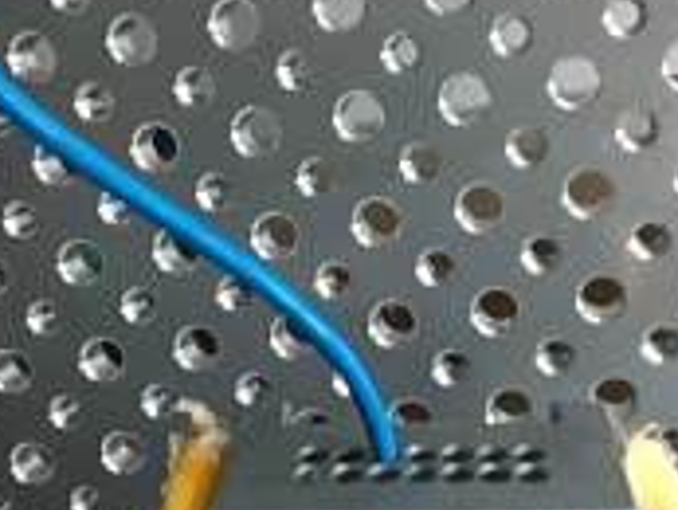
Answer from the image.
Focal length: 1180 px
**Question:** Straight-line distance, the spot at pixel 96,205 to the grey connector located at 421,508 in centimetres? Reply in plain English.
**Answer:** The real-world distance between the spot at pixel 96,205 and the grey connector located at 421,508 is approximately 13.4 cm.

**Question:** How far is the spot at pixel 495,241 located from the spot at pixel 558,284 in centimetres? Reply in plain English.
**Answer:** Measured in 3D, the distance from the spot at pixel 495,241 to the spot at pixel 558,284 is 1.4 cm.

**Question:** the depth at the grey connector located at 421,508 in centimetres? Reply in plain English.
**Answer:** From the viewpoint of this photo, the grey connector located at 421,508 is 11.6 cm away.

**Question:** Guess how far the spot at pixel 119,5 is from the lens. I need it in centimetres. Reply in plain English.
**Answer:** From where the picture was taken, the spot at pixel 119,5 is about 22.4 cm away.

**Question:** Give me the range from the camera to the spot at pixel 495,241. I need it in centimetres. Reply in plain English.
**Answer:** In this image, the depth of the spot at pixel 495,241 is roughly 22.0 cm.

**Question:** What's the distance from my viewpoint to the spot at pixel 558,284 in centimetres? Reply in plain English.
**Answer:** Looking through the camera, the spot at pixel 558,284 is about 21.9 cm away.

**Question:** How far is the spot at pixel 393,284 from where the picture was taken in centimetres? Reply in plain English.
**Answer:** From the lens, the spot at pixel 393,284 is about 22.5 cm away.

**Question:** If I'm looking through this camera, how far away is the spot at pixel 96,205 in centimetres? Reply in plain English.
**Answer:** In this image, the depth of the spot at pixel 96,205 is roughly 23.3 cm.

